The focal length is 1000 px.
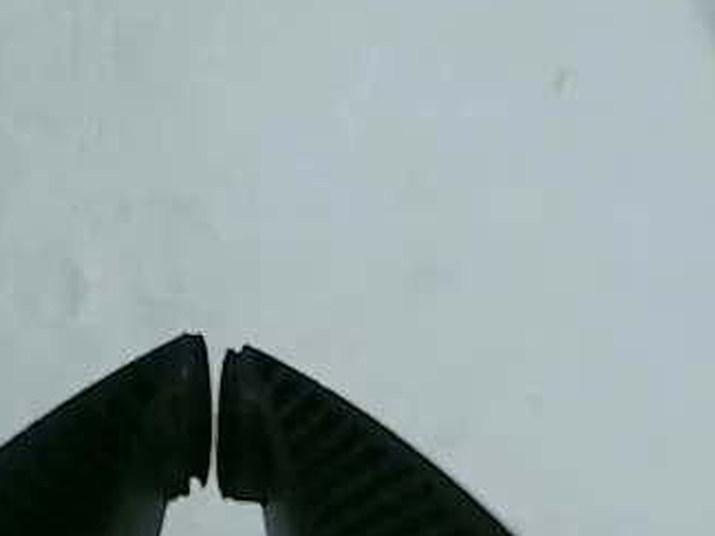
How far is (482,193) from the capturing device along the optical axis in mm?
310

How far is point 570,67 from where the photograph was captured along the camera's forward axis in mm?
330

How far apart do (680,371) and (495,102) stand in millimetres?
97

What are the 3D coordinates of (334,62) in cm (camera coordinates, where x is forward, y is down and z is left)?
(31.1, -6.4, 0.7)

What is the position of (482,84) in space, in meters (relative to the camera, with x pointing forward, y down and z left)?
(0.321, -0.058, -0.039)

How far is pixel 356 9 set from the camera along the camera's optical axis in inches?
12.52

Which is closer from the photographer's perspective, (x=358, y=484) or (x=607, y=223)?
(x=358, y=484)

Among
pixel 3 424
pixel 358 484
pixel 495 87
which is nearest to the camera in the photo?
pixel 358 484

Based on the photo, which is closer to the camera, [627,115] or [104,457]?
[104,457]

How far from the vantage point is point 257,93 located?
302 mm

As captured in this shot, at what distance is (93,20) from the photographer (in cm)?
29.6

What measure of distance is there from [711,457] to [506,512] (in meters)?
0.064

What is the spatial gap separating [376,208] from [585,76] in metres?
0.086

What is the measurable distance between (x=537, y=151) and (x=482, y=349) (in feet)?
0.220

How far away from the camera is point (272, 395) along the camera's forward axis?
126mm

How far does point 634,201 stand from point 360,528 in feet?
0.789

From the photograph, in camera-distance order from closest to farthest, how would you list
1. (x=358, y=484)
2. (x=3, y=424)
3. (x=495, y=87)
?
(x=358, y=484)
(x=3, y=424)
(x=495, y=87)

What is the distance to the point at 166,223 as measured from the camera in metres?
0.284

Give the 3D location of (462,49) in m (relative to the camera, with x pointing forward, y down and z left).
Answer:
(0.323, -0.070, -0.033)

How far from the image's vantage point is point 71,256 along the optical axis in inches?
10.81

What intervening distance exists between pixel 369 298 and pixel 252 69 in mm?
79

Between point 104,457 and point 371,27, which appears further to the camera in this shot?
point 371,27

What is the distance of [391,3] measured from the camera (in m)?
0.322
